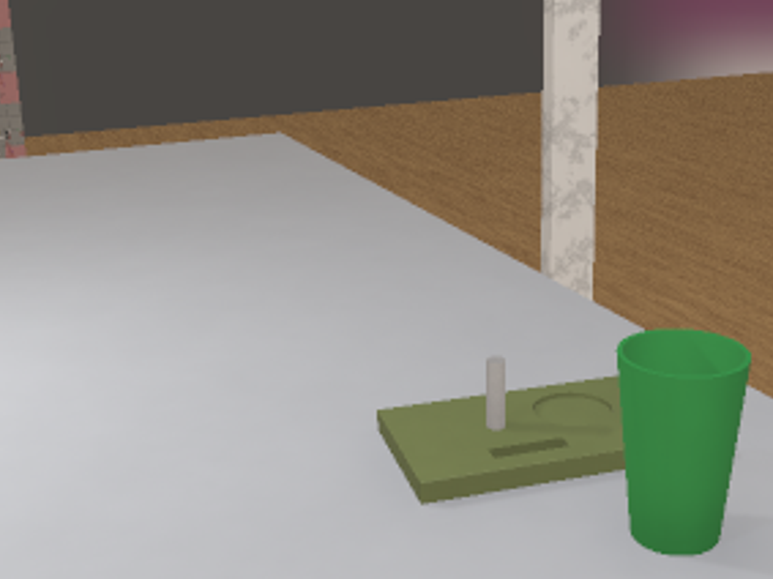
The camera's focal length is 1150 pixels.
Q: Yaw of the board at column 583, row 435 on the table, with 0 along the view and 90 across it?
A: 76°
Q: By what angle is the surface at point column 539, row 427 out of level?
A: 5°
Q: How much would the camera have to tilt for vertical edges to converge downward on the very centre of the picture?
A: 71°
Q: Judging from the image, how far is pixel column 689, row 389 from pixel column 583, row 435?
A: 15.5 cm
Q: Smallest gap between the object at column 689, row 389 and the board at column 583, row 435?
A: 4.8 cm
